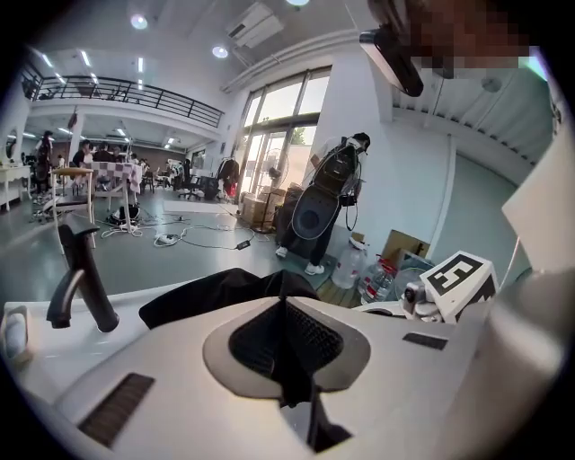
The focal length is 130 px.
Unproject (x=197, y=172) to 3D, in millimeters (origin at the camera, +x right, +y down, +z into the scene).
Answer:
(-3594, -2340, 4708)

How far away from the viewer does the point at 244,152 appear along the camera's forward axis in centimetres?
402.1

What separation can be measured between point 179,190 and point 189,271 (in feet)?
15.360

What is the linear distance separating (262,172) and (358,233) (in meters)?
2.983

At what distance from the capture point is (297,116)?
2758 millimetres

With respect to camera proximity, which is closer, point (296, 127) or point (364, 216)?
point (364, 216)

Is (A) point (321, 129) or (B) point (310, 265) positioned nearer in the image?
(B) point (310, 265)

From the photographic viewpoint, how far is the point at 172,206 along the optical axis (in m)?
2.357

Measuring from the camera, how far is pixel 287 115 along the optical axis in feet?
9.971

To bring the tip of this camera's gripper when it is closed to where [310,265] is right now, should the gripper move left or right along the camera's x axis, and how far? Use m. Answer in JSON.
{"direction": "right", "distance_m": 0.274}

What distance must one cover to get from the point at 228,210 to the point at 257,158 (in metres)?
1.853

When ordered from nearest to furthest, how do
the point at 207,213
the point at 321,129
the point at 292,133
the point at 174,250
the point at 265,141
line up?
1. the point at 174,250
2. the point at 321,129
3. the point at 207,213
4. the point at 292,133
5. the point at 265,141

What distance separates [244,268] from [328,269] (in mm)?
1051

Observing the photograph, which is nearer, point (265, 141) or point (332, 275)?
point (332, 275)

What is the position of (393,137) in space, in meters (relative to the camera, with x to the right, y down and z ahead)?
(1.670, -1.458, 1.534)

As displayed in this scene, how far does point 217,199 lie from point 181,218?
262.8 centimetres

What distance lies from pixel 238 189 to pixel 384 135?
13.120 ft

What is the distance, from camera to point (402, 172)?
154.3 cm

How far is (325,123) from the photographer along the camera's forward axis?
2.154 metres

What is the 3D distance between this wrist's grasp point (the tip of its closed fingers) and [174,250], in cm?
146.6

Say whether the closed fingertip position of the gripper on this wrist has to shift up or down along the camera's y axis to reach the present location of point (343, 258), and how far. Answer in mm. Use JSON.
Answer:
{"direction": "down", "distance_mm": 265}

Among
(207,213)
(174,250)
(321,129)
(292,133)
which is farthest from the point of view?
(292,133)

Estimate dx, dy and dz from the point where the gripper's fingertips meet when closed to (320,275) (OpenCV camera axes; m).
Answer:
(0.392, 0.469, 1.393)

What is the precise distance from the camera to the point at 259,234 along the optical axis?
2204 millimetres

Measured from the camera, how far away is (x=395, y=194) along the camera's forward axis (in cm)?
164.3

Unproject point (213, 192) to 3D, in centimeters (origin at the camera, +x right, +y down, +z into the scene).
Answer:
(-254.1, -132.7, 435.6)

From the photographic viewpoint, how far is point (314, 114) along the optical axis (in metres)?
2.501
